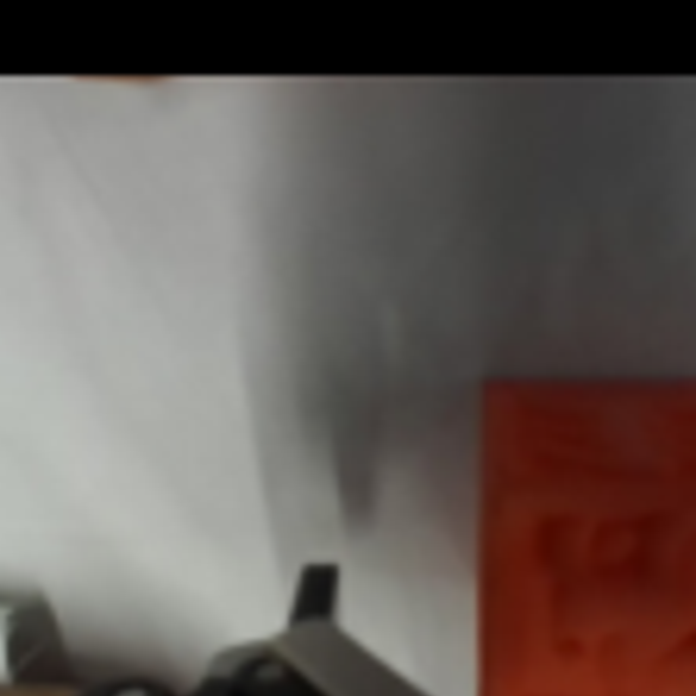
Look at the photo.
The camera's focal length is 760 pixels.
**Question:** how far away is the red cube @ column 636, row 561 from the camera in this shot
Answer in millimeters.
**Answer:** 107 mm

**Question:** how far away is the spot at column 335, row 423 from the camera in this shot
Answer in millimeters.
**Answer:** 168 mm

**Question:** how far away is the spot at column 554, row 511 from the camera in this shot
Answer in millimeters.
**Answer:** 108 mm

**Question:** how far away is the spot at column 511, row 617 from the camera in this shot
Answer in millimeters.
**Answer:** 111 mm

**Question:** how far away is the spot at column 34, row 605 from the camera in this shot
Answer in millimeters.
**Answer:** 194 mm

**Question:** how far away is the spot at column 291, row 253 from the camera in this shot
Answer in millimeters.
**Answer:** 161 mm

